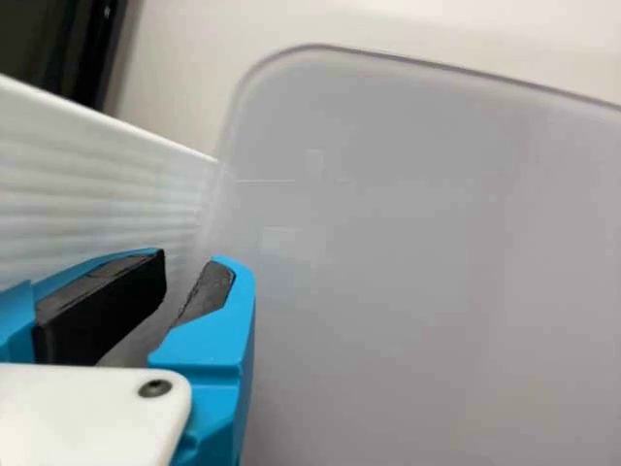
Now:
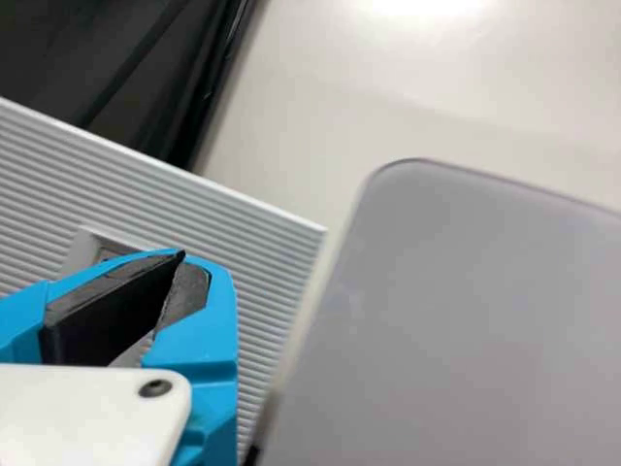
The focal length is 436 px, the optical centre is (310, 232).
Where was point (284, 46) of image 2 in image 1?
out of view
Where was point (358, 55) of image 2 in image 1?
out of view
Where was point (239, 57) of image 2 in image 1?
out of view
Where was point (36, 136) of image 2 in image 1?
out of view
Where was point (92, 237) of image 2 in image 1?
out of view
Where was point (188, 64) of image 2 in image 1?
out of view
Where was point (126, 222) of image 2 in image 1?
out of view
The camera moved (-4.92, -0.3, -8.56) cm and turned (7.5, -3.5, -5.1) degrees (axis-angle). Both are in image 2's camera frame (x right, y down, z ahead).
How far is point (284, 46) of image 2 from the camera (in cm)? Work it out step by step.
Match in image 1: out of view, so can't triangulate
Estimated depth ≈ 81.3 cm
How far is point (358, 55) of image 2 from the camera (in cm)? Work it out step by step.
Match in image 1: out of view, so can't triangulate
Estimated depth ≈ 77.8 cm
